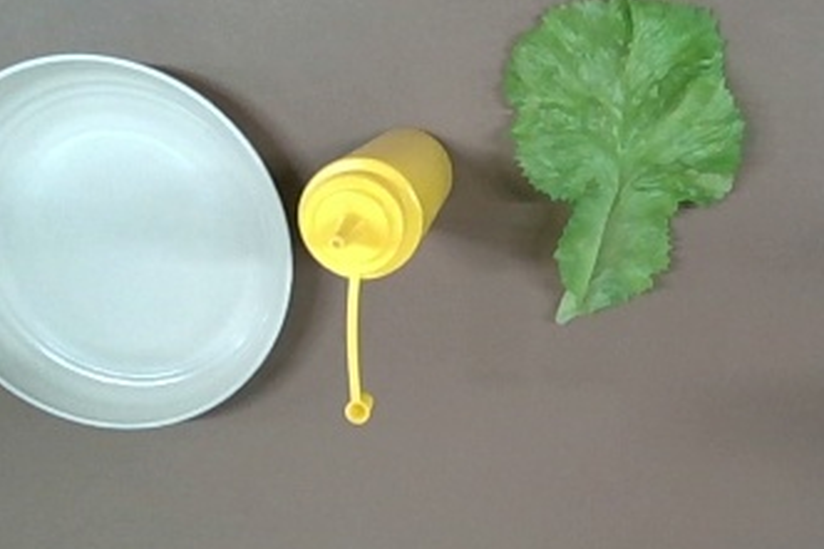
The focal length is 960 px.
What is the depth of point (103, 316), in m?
0.525
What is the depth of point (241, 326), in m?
0.517
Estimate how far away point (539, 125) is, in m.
0.481
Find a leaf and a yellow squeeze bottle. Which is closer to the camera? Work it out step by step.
Leaf: at (631, 122), depth ≈ 48.0 cm
Yellow squeeze bottle: at (366, 212), depth ≈ 35.7 cm
Compare the depths: 35.7 < 48.0
Answer: yellow squeeze bottle
